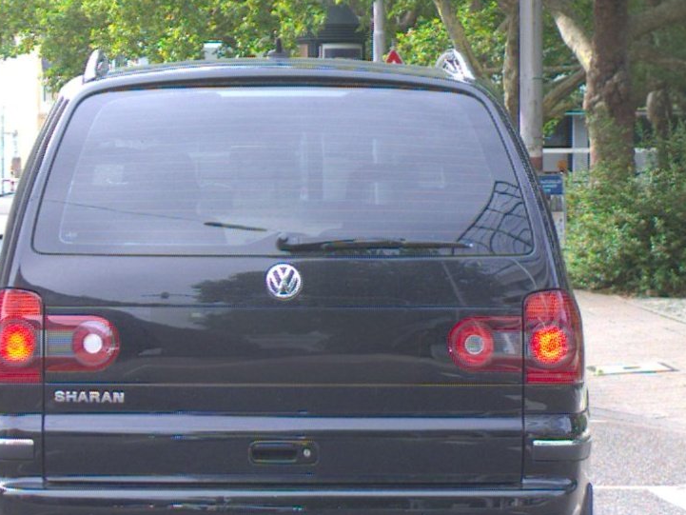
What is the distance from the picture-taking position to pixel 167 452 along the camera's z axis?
842cm

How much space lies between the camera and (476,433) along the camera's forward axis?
8.42m

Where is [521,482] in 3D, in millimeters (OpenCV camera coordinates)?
(457, 571, 8399)

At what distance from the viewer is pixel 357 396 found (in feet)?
27.3

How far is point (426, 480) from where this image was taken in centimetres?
835

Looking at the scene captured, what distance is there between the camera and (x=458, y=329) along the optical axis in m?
8.36

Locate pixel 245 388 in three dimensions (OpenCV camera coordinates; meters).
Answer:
(-0.25, 0.33, 8.35)

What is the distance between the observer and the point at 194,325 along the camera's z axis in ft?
27.6

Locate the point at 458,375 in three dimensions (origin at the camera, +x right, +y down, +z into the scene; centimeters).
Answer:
(29, 30, 837)

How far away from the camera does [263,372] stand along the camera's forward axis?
8.39 meters

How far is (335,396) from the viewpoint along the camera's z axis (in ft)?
27.5

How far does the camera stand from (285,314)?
8373 mm
